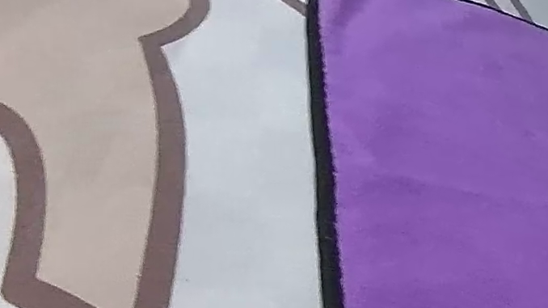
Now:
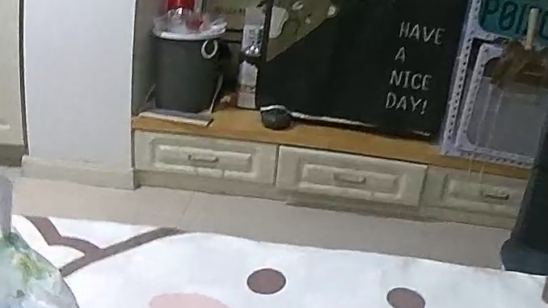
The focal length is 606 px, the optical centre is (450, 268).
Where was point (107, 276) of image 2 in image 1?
out of view
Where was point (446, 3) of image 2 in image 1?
out of view
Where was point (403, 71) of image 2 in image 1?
out of view
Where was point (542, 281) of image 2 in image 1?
out of view
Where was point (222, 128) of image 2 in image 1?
out of view
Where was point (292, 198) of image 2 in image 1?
out of view
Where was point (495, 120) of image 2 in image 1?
out of view
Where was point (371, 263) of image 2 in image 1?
out of view
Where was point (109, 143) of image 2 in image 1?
out of view
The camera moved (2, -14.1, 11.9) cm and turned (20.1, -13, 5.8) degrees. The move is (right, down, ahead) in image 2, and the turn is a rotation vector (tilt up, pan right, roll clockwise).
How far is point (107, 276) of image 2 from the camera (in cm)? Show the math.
Same point in image 1: out of view, so can't triangulate
Depth ≈ 33.2 cm
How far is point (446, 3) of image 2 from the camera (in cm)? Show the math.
Same point in image 1: out of view, so can't triangulate
Depth ≈ 173.1 cm
